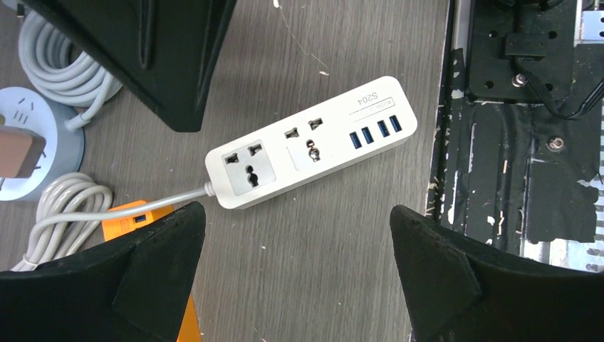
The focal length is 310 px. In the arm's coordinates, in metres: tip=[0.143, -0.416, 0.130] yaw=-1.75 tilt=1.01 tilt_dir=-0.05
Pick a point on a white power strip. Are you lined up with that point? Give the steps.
White power strip: pixel (340, 132)
Where the gripper would land if lowered straight down: (324, 211)
Gap right in the picture ≈ 0.016 m
Gap up in the picture ≈ 0.058 m
Picture right, in the arm's axes = (cos(yaw), sin(yaw)) = (cos(-1.75), sin(-1.75)) = (-0.178, -0.984)
Picture up, in the arm's axes = (-sin(yaw), cos(yaw)) = (0.984, -0.178)
Move = gap right × picture right + gap up × picture up = 0.016 × (-0.178, -0.984) + 0.058 × (0.984, -0.178) = (0.054, -0.026) m
New position = tip + move = (0.143, -0.416) + (0.054, -0.026) = (0.197, -0.442) m
Distance to move = √(0.054² + (-0.026)²) = 0.060 m
Lined up (within 0.02 m)? 0.060 ≥ 0.02, so no
